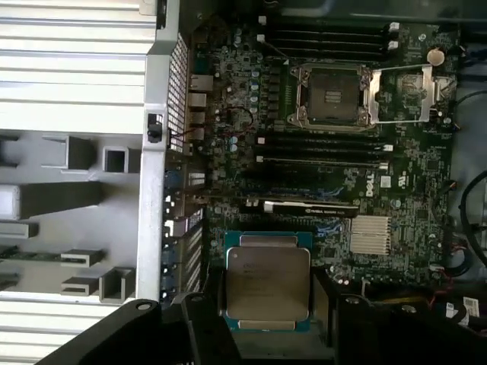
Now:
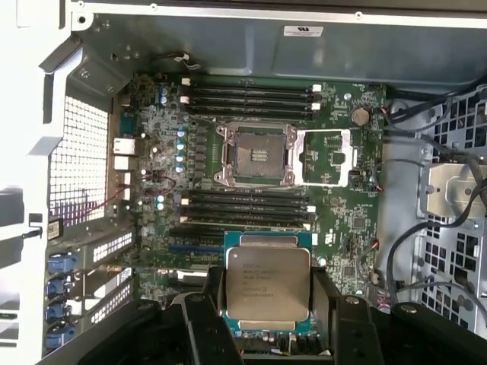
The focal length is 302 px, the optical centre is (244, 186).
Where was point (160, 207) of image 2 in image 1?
[232, 149]
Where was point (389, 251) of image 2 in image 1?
[461, 195]
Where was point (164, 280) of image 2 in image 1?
[235, 225]
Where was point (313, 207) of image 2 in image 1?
[390, 146]
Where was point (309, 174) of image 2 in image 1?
[382, 116]
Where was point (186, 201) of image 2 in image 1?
[263, 140]
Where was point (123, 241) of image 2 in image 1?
[199, 179]
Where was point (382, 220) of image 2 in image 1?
[455, 163]
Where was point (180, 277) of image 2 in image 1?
[268, 209]
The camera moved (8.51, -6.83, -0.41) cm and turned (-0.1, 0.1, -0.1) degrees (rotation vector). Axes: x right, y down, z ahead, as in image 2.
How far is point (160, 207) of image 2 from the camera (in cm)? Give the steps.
In image 1: (232, 149)
Lens distortion: small
With the camera's turn undone = (232, 149) rotated by (0.1, -0.1, 0.1) degrees = (232, 148)
Shift in x = 232 - 160 = 72 px
Pixels from centre = 232 - 244 = -12 px
Depth = (focal length × move right - pixels from centre × move ahead) / shift = (302 × 8.51 - (-12) × (-0.41)) / 72 = (2570.02 - 4.92) / 72 = 2565.1 / 72 = 35.6 cm
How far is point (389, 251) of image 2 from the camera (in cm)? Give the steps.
In image 1: (461, 195)
Lens distortion: small
With the camera's turn undone = (461, 195) rotated by (0.1, -0.1, 0.1) degrees = (460, 195)
Shift in x = 460 - 389 = 71 px
Pixels from centre = 460 - 244 = 216 px
Depth = (focal length × move right - pixels from centre × move ahead) / shift = (302 × 8.51 - 216 × (-0.41)) / 71 = (2570.02 - (-88.56)) / 71 = 2658.58 / 71 = 37.4 cm
